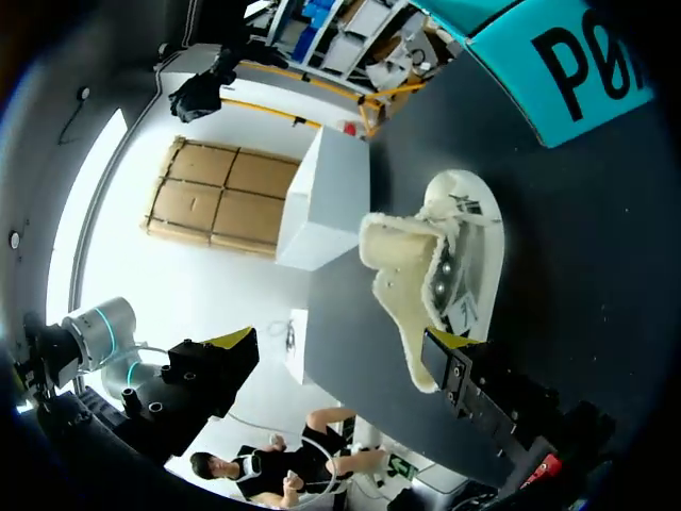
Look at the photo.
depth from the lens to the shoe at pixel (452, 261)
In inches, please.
7.2 in.
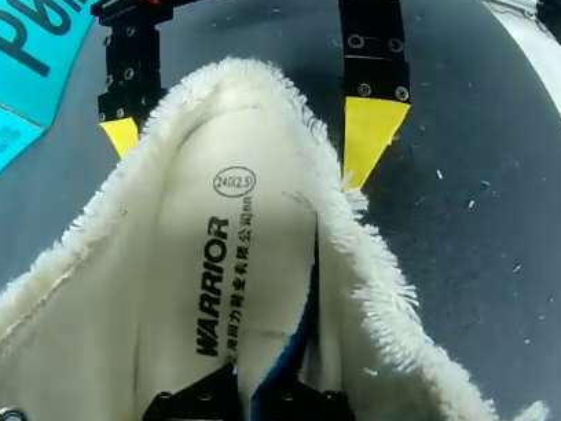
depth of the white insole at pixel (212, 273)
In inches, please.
4.0 in.
